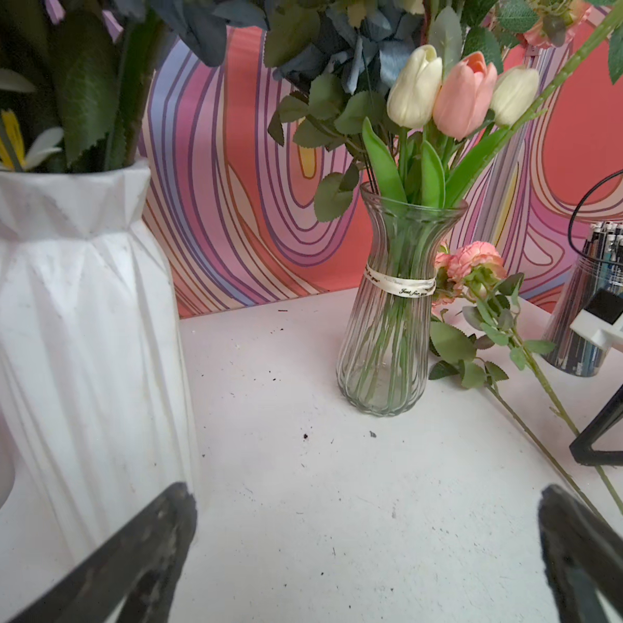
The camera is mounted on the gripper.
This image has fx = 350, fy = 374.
Measured at the fingertips, my distance to the tall white faceted vase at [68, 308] is 13.0cm.
The lateral shift required before the jaws line up with the cream ribbon is 4.7cm to the right.
From the current fingertip position, the small pink bloom at [463, 100] is reached by moving 6.3cm to the right, 9.7cm up and 18.0cm forward.
Relative to the camera, the cream ribbon sits at a depth of 31.8cm.
